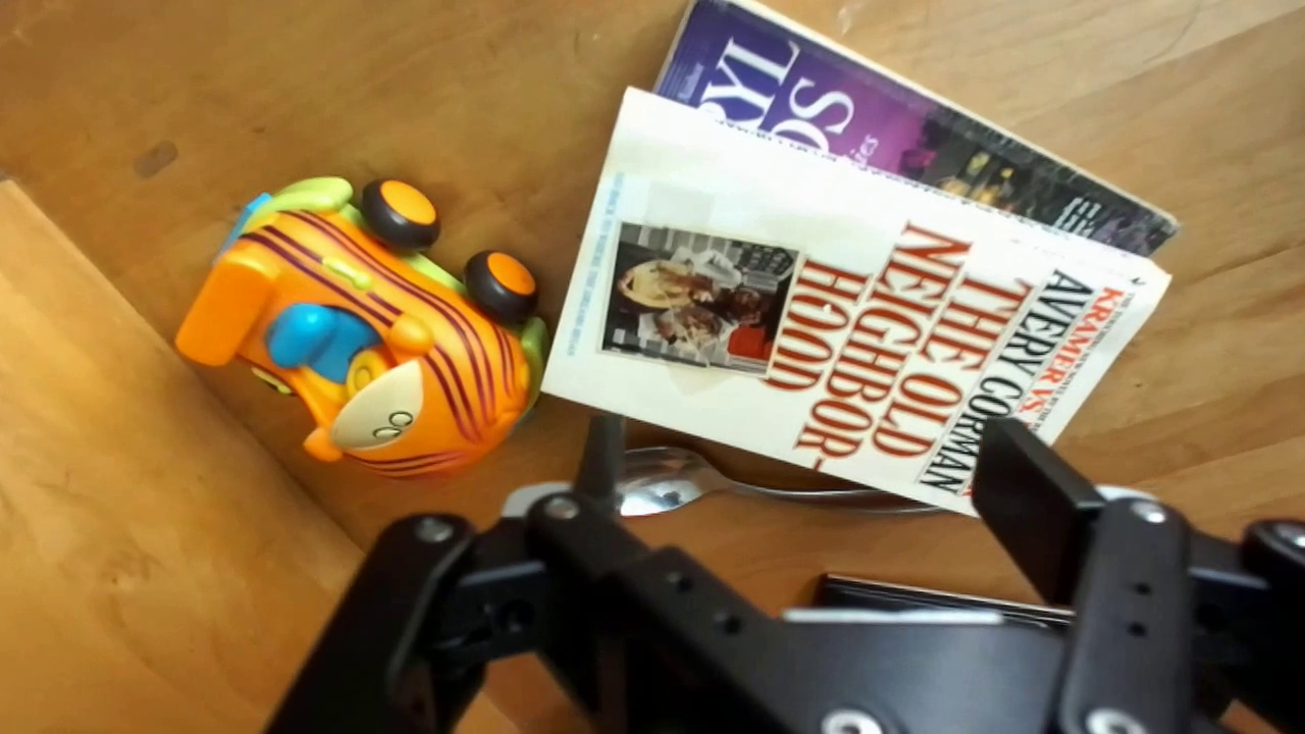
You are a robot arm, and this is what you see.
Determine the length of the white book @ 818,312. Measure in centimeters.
17.8 cm
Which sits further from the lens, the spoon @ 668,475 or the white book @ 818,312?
the spoon
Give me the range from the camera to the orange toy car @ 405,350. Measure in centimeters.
24.4 cm
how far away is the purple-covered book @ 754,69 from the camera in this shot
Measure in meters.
0.222 m
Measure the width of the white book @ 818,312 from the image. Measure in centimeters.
10.7 cm
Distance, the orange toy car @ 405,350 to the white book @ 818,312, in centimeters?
13.6 cm
